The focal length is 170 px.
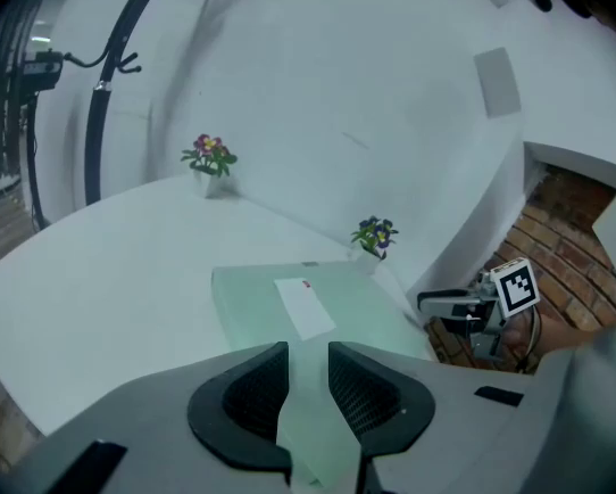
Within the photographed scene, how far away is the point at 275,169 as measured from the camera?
490 mm

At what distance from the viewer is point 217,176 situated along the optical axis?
1.284ft

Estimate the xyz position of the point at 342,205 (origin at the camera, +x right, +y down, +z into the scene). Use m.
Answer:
(0.111, -0.134, 0.542)

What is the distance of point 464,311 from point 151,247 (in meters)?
0.48

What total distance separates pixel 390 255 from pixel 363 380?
2.034ft

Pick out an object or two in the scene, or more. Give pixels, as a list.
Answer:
- folder (249, 299)

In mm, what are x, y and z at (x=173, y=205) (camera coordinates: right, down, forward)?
(-297, -96, 320)

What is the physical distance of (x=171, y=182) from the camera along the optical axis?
0.39 meters

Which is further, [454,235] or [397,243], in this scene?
[397,243]

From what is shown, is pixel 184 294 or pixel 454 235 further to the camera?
pixel 454 235

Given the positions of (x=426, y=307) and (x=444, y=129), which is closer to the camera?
(x=426, y=307)

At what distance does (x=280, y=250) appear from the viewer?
38.1cm

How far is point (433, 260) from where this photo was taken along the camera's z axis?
46.7 cm

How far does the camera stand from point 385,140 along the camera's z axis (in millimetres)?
450

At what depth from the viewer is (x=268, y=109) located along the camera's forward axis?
41.1 centimetres

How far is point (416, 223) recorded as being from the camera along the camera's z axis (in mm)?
561

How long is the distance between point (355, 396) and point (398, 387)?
0.03 meters

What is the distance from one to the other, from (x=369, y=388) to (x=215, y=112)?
0.65 meters
